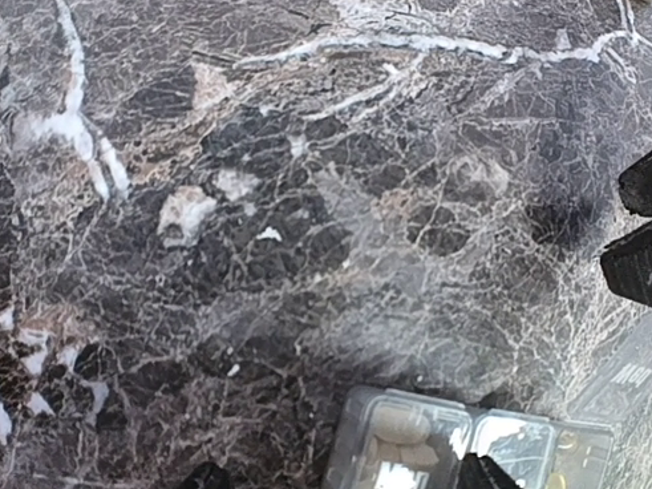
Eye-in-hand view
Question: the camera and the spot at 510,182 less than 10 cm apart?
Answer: no

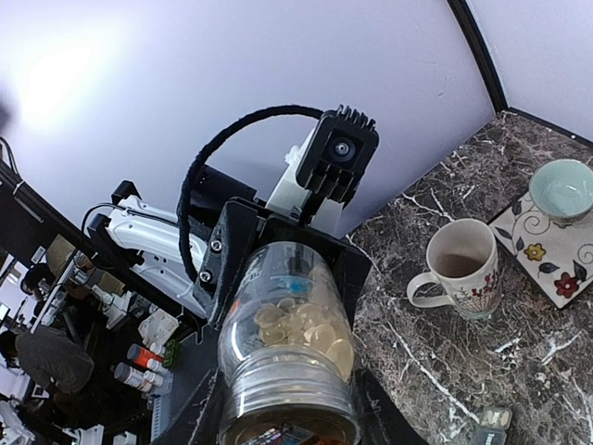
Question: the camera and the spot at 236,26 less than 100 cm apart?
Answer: yes

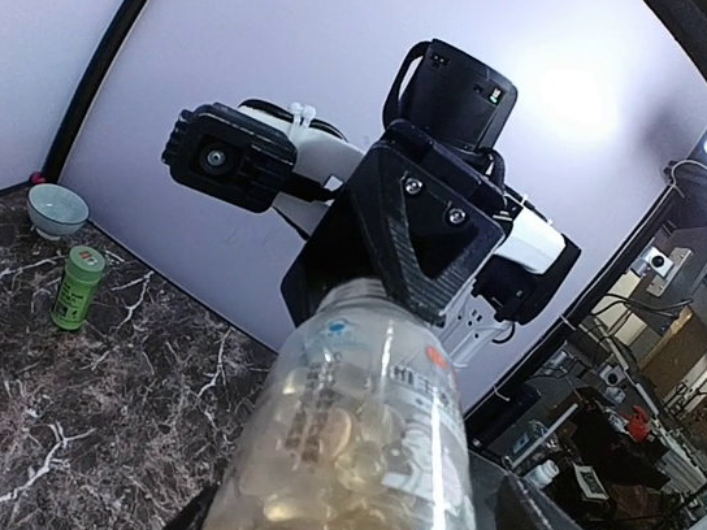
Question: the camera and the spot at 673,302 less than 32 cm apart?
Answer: no

